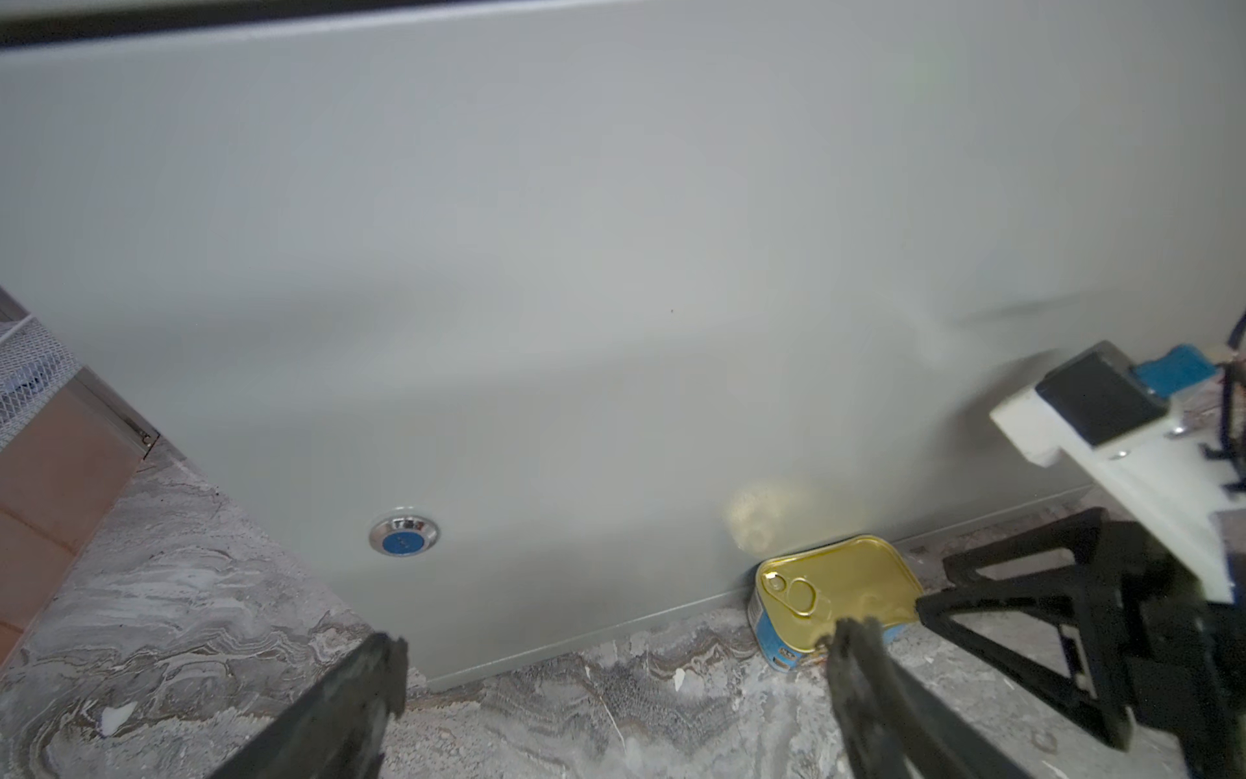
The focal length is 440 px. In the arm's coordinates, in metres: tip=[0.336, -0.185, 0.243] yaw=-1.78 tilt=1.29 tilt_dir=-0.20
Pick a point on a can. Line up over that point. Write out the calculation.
Can: at (854, 580)
Where the gripper would land: below the image
Offset right in the image: about 0.152 m
Offset up in the image: about 0.098 m
Image right, in the arm's axes = (cos(yaw), sin(yaw)) = (cos(-1.78), sin(-1.78)) = (-0.208, -0.978)
Image up, in the arm's axes = (-sin(yaw), cos(yaw)) = (0.978, -0.208)
Move = offset right * image right + offset up * image up = 0.152 * (-0.208, -0.978) + 0.098 * (0.978, -0.208) = (0.064, -0.169) m
New position = tip + move = (0.336, -0.185) + (0.064, -0.169) = (0.400, -0.354) m
Distance to move = sqrt(0.064^2 + (-0.169)^2) = 0.181 m
Lined up before moving (within 0.02 m)? 0.181 >= 0.02, so no
